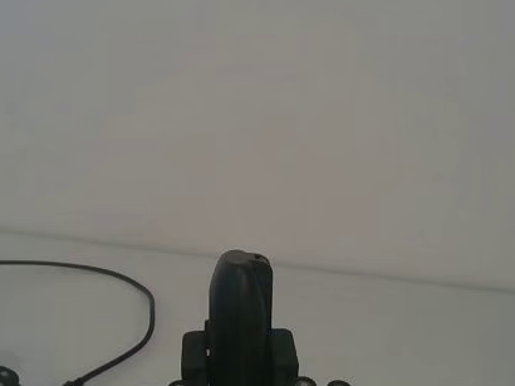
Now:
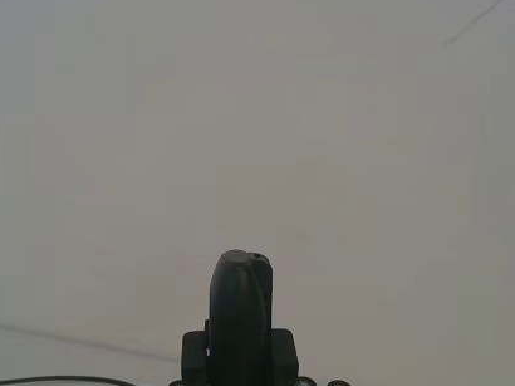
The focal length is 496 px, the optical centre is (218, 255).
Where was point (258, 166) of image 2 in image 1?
[236, 38]
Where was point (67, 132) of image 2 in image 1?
[30, 8]
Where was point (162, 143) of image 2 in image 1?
[134, 16]
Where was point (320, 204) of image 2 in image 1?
[302, 77]
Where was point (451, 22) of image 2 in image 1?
out of view
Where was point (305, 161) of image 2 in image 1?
[286, 30]
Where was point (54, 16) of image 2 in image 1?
out of view
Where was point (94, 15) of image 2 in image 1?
out of view
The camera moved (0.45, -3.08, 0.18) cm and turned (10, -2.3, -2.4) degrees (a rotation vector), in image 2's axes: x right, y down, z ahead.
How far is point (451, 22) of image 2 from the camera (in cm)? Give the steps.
Same point in image 1: out of view, so can't triangulate
Depth by eye: about 39.5 cm
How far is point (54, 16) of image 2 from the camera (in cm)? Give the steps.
Same point in image 1: out of view, so can't triangulate
Depth by eye: about 46.8 cm
